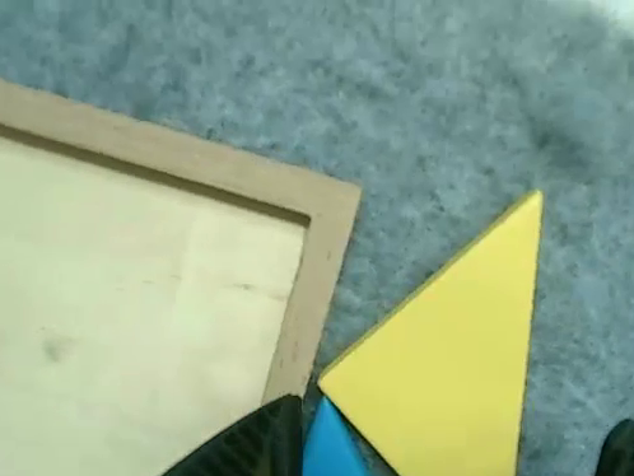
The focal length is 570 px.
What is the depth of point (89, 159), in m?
0.131
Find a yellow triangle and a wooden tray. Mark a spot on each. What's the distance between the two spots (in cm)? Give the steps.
Yellow triangle: at (429, 386), depth ≈ 13.4 cm
Wooden tray: at (126, 278), depth ≈ 13.7 cm
Gap across the image ≈ 7.6 cm
Depth gap = 13.7 - 13.4 = 0.3 cm
Total distance = √(gap across the image² + depth gap²) = √(7.6² + 0.3²) = 7.6 cm
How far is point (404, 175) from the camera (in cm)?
13.5
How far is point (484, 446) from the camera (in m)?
0.136
